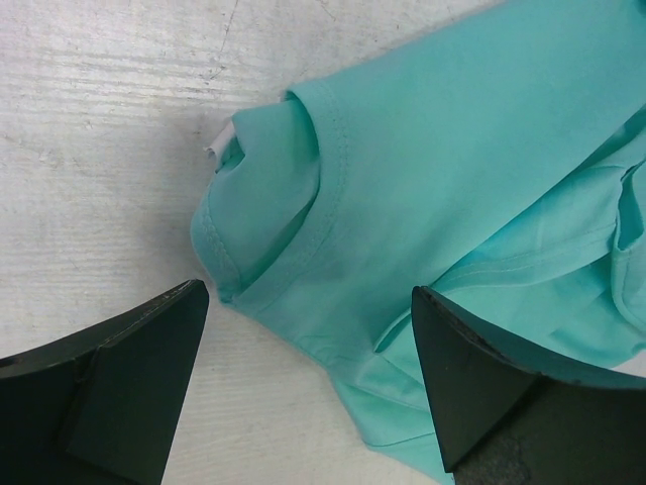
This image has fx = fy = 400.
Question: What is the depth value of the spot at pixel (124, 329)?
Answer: 0.10 meters

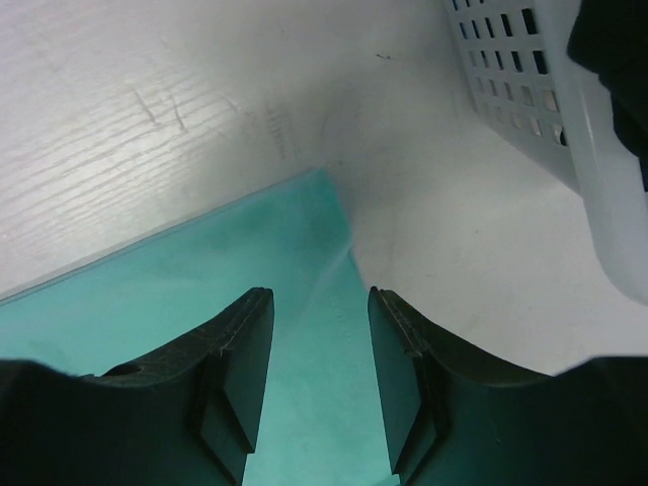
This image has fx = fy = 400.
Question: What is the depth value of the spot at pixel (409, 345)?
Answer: 0.09 meters

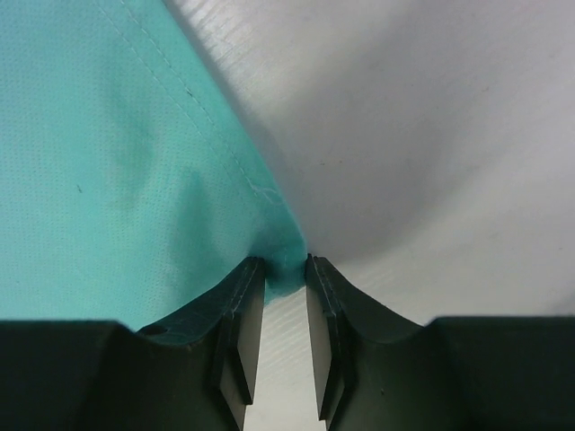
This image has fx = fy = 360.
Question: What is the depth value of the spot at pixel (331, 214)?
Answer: 0.14 meters

